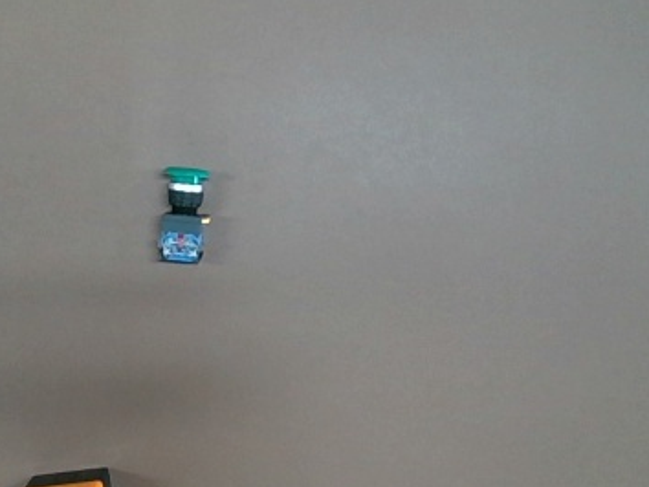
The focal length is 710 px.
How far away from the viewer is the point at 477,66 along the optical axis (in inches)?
24.64

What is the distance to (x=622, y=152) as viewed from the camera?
0.645 metres

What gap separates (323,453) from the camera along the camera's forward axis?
0.639 m

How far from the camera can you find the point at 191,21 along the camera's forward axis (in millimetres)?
597

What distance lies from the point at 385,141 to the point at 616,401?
0.319 metres

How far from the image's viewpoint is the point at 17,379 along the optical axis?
0.604 m

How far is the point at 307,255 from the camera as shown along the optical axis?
62.3 cm

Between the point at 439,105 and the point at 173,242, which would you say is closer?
the point at 173,242

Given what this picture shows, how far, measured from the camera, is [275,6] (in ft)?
1.981

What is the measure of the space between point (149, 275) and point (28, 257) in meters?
0.106

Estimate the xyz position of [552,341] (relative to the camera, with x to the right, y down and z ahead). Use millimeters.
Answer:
(204, 89, 653)

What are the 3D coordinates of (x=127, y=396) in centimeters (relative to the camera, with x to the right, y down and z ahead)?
(-17.7, 13.7, 61.5)

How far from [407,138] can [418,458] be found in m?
0.289

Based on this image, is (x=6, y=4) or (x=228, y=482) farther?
(x=228, y=482)

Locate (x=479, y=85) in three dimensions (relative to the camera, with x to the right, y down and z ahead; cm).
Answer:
(13.0, -13.4, 62.7)

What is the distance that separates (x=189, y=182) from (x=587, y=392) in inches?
15.92

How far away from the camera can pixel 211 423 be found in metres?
0.625

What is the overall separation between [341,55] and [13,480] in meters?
0.477

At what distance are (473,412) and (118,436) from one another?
0.323m

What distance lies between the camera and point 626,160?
646 mm
